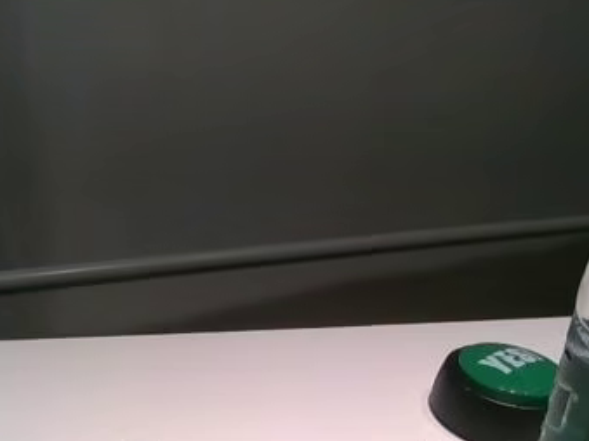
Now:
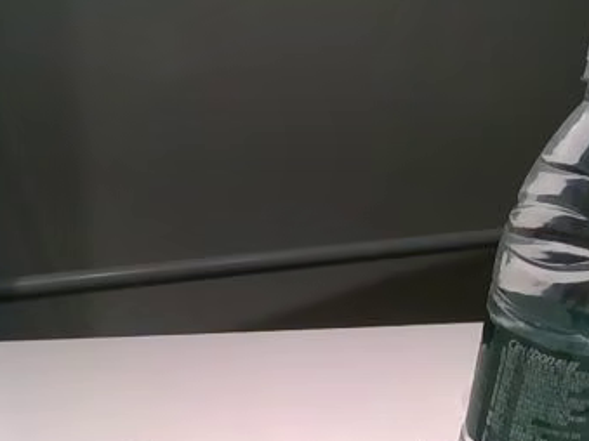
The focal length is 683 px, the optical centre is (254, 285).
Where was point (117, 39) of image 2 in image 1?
[82, 29]
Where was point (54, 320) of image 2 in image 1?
[17, 315]
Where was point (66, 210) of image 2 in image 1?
[30, 204]
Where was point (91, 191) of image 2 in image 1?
[55, 185]
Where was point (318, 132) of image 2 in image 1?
[289, 128]
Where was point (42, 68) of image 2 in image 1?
[5, 57]
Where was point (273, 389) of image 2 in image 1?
[229, 394]
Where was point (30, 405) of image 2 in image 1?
out of view
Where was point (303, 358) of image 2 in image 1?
[261, 361]
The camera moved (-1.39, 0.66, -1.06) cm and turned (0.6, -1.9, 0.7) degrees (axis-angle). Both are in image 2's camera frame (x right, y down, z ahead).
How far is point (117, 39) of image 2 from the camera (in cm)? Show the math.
Same point in image 1: (82, 29)
Lens distortion: small
With the camera's turn undone = (82, 29) rotated by (-0.6, 1.9, -0.7) degrees = (103, 41)
Disparity in x = 103 - 117 = -14 px
Pixels from centre = 103 - 254 = -151 px
Depth = (focal length · move right - pixels from centre · move ahead) / disparity = (683 · (-1.39) - (-151) · (-1.06)) / (-14) = (-949.37 - 160.06) / (-14) = -1109.43 / (-14) = 79.2 cm
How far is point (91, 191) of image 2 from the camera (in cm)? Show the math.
Same point in image 1: (55, 185)
Lens distortion: small
With the camera's turn undone = (55, 185) rotated by (-0.6, 1.9, -0.7) degrees = (78, 195)
Disparity in x = 78 - 91 = -13 px
Pixels from centre = 78 - 254 = -176 px
Depth = (focal length · move right - pixels from centre · move ahead) / disparity = (683 · (-1.39) - (-176) · (-1.06)) / (-13) = (-949.37 - 186.56) / (-13) = -1135.93 / (-13) = 87.4 cm
